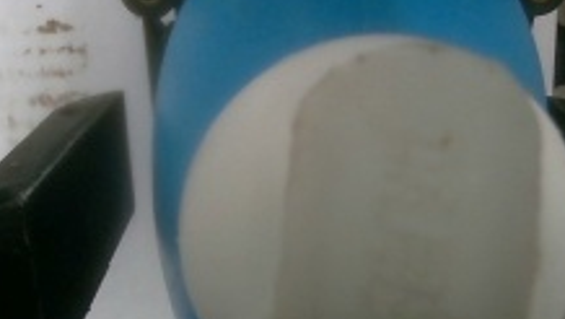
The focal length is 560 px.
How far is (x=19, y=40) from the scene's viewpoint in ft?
0.855

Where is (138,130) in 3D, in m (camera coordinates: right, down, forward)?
(-0.069, -0.014, 0.270)

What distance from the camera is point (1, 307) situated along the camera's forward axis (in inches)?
3.62

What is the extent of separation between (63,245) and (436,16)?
7.4 cm

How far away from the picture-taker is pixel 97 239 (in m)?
0.115

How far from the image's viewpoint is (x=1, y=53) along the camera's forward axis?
10.29 inches

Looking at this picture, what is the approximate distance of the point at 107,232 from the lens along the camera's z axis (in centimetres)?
12.1

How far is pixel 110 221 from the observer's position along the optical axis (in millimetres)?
122

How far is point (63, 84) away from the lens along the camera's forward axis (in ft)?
0.869

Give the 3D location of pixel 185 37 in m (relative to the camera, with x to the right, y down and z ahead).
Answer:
(-0.012, -0.015, 0.069)

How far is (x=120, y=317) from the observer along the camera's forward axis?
0.287m

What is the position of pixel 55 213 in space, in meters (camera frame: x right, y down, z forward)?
(-0.039, 0.009, 0.097)

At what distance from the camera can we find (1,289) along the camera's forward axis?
0.091 meters
